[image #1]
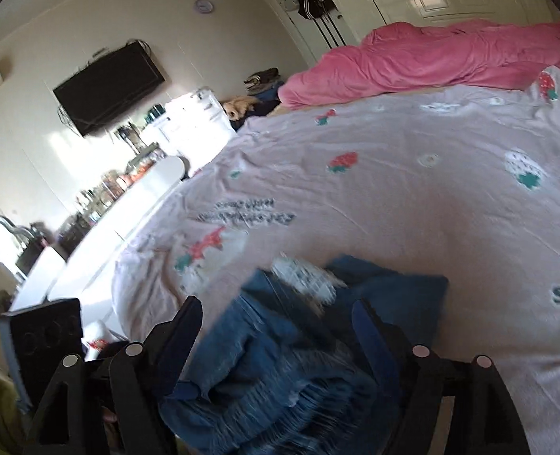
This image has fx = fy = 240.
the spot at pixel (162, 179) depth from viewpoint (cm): 133
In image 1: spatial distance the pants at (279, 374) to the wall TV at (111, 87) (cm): 194
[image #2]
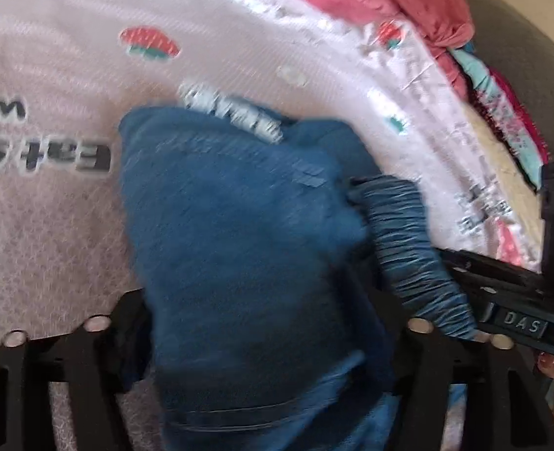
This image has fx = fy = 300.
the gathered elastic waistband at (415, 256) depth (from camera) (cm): 13
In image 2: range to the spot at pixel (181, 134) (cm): 12
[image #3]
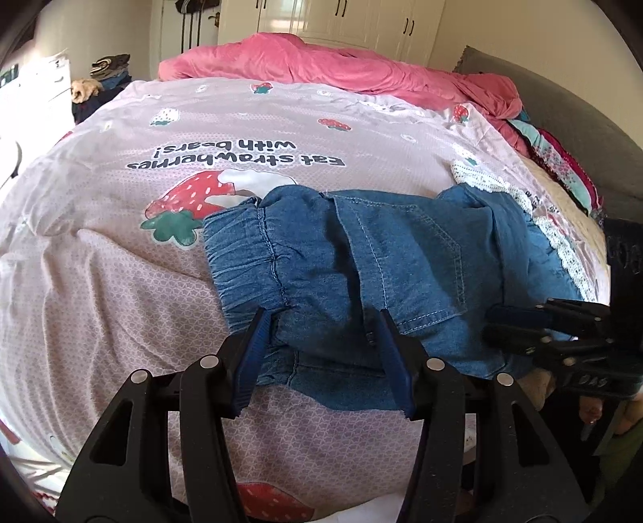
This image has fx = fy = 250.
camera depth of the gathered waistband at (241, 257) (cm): 13
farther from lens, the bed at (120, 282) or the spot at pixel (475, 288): spot at pixel (475, 288)
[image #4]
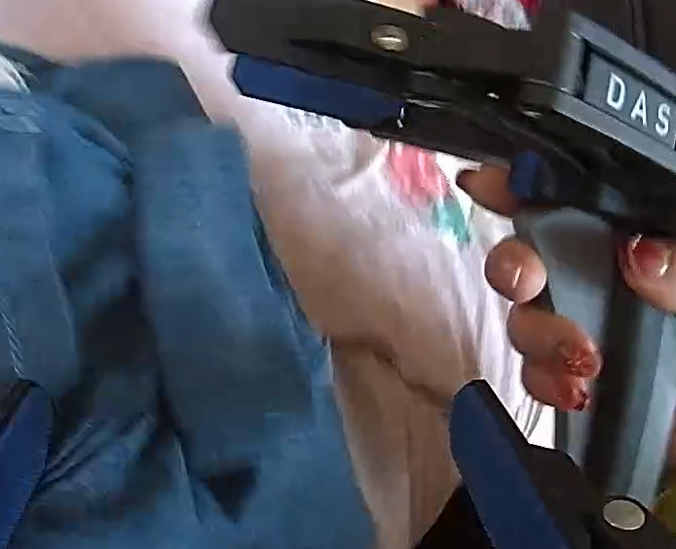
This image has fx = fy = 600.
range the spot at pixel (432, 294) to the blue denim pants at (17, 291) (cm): 26
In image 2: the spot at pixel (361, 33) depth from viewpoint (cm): 49
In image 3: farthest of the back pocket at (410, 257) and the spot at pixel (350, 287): back pocket at (410, 257)
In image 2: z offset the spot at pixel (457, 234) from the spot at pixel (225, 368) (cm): 22
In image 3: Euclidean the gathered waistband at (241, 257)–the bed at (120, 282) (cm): 9
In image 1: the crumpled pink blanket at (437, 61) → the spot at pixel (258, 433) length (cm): 82
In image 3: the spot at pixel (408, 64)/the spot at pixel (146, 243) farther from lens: spot at pixel (408, 64)
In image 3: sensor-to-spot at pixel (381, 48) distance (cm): 198
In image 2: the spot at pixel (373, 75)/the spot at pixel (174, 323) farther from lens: spot at pixel (373, 75)
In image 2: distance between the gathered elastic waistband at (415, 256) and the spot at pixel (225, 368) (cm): 10
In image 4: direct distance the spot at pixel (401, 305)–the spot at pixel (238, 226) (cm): 17
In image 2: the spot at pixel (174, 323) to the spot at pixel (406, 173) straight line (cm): 28
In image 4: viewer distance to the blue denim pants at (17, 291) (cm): 12
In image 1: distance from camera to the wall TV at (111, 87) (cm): 120
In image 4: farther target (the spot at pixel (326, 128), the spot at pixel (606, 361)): spot at pixel (326, 128)
